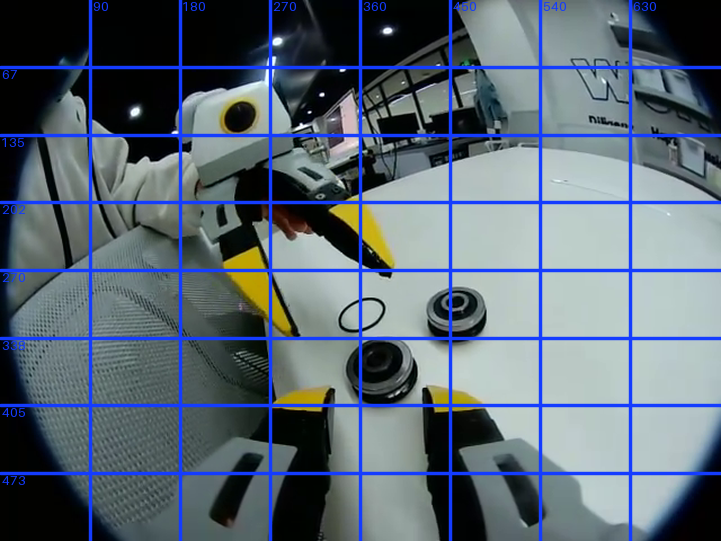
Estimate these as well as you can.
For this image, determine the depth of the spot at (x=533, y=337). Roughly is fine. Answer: 5 in.
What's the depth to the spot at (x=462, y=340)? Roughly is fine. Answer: 6 in.
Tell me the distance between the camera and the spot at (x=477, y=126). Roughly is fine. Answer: 81 in.
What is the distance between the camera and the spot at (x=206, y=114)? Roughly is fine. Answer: 4 in.
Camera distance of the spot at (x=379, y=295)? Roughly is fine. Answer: 9 in.
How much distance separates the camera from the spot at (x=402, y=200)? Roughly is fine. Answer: 19 in.
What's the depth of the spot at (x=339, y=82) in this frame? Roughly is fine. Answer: 140 in.
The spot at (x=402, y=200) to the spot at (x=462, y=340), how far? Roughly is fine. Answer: 15 in.
